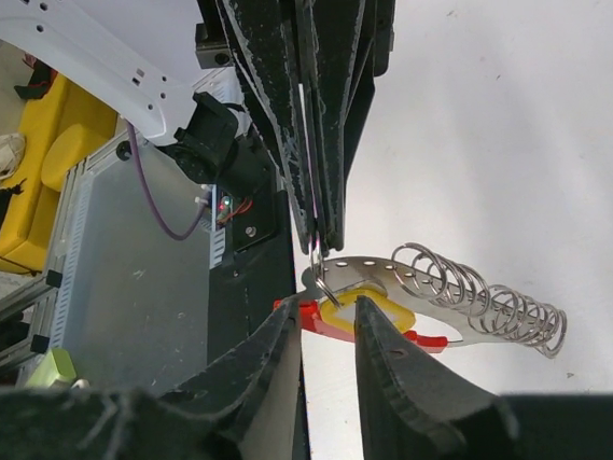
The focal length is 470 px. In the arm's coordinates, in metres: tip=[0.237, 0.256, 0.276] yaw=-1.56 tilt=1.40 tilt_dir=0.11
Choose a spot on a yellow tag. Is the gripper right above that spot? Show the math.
Yellow tag: at (338, 318)
Spot straight below the gripper: (520, 416)
Gap right in the picture ≈ -0.008 m
Gap up in the picture ≈ 0.004 m
Picture right, in the arm's axes = (cos(yaw), sin(yaw)) = (cos(-1.56), sin(-1.56)) = (0.011, -1.000)
Picture up, in the arm's axes = (-sin(yaw), cos(yaw)) = (1.000, 0.011)
Move = gap right · picture right + gap up · picture up = -0.008 · (0.011, -1.000) + 0.004 · (1.000, 0.011) = (0.004, 0.008) m
Goal = tip + move = (0.237, 0.256) + (0.004, 0.008) = (0.241, 0.264) m
Distance to move = √(0.004² + 0.008²) = 0.009 m
Lined up (within 0.02 m)? 0.009 < 0.02, so yes
